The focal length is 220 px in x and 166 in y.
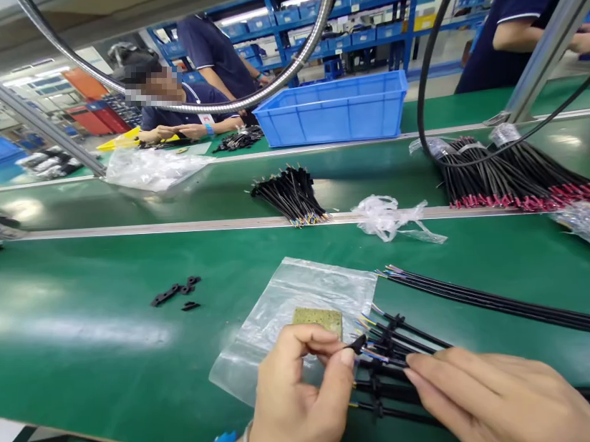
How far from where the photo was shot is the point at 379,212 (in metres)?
0.42

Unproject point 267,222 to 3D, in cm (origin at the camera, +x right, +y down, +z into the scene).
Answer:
(-6.2, 0.5, 51.5)

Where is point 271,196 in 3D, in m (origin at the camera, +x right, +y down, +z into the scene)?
(-0.059, -0.081, 0.565)

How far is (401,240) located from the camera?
399mm

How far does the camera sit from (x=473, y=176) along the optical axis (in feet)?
1.48

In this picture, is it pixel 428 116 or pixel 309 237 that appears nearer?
pixel 309 237

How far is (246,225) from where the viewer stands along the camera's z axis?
0.52 m

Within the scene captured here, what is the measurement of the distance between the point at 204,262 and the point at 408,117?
1.51m

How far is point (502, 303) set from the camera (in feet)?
0.94

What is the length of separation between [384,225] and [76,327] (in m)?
0.58

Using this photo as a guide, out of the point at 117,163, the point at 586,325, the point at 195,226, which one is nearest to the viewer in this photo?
the point at 586,325

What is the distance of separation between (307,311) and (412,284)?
161 mm

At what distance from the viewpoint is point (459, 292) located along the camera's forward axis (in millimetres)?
305

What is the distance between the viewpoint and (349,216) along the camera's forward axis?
1.549 ft

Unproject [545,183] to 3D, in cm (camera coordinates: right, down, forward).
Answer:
(47.3, -9.5, 41.5)

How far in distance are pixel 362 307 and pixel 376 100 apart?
68.4cm

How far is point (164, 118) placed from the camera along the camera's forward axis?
1097 millimetres

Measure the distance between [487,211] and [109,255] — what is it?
796 millimetres

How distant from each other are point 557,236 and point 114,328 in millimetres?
753

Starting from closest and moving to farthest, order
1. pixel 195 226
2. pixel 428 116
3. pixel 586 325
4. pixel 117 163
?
1. pixel 586 325
2. pixel 195 226
3. pixel 117 163
4. pixel 428 116

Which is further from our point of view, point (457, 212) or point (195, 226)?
point (195, 226)

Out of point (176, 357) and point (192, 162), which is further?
point (192, 162)

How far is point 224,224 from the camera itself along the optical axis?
54.6cm
